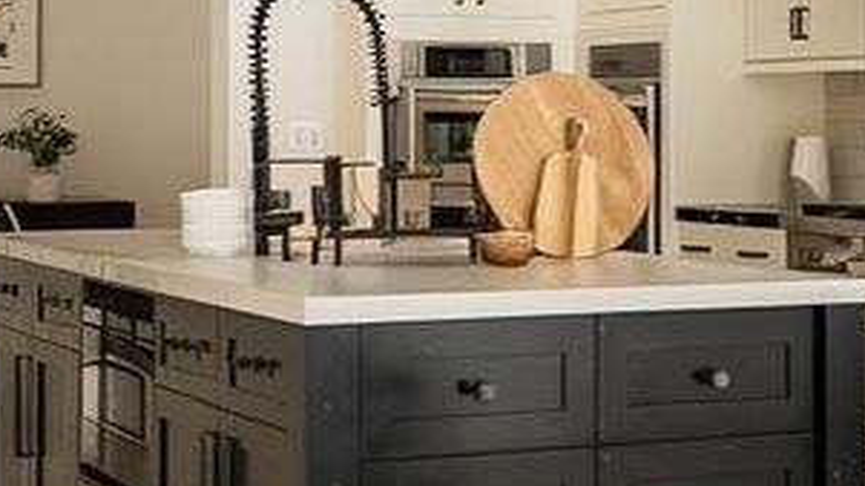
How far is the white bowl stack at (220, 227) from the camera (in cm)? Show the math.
Opposite edges: (179, 223), (251, 224)
True span ≈ 14.7 cm
Span in the image = √((251 - 179)² + (224 - 223)²) = 72 px
Focal length ≈ 2240 px
Distance from the camera = focal length · true span / span in the image = 2240 · 14.7 / 72 = 457.3 cm
